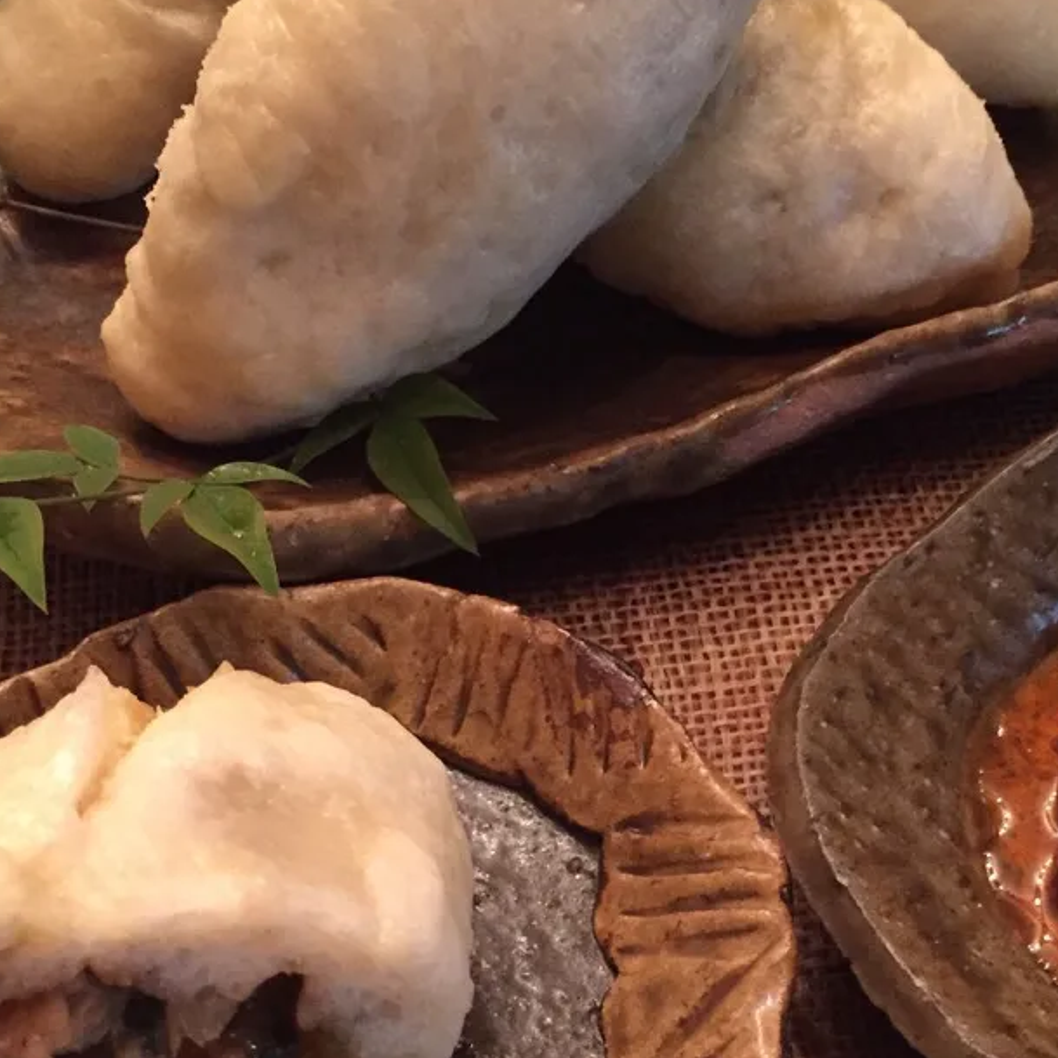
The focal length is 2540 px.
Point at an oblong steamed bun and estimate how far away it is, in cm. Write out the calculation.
Position in the image: (826, 178)
Endpoints: (593, 271), (985, 112)
Apparent size = √((985 - 593)² + (271 - 112)²) = 423 px
Actual size ≈ 6.3 cm
Distance = focal length × actual size / apparent size = 2540 × 6.3 / 423 = 37.8 cm
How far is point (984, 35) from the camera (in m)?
0.414
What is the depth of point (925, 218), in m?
0.379
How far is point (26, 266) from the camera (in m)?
0.407
